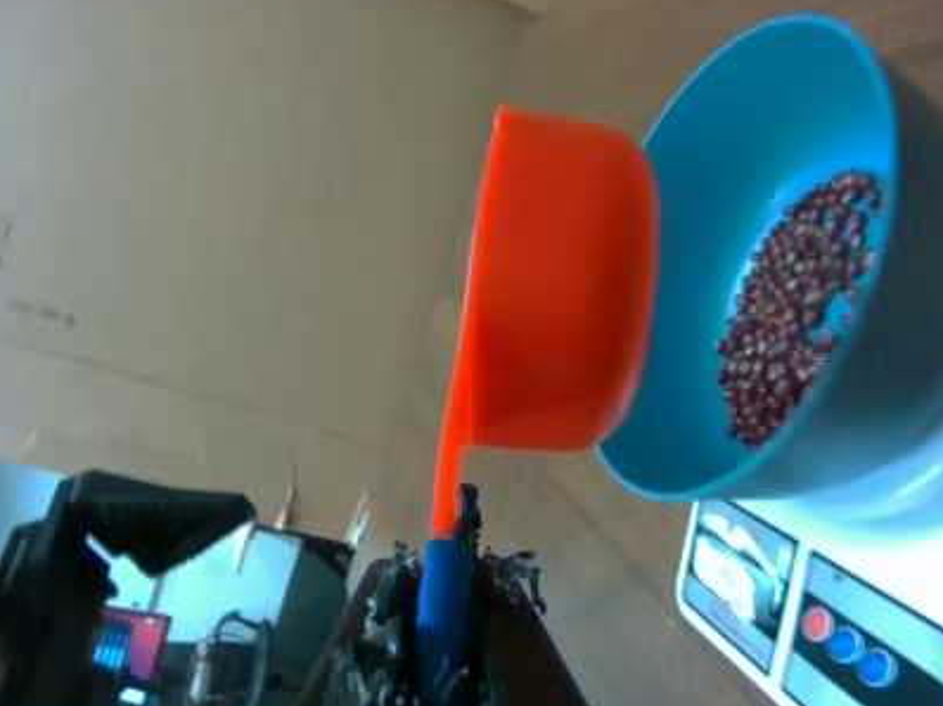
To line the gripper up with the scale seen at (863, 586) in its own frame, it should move 136 millimeters to the right and 121 millimeters down.
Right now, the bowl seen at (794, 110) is 261 millimeters from the gripper tips.
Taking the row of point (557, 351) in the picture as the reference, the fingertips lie below it.
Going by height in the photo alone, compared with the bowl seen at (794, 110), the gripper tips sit lower.
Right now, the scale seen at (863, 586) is 224 millimeters from the gripper tips.
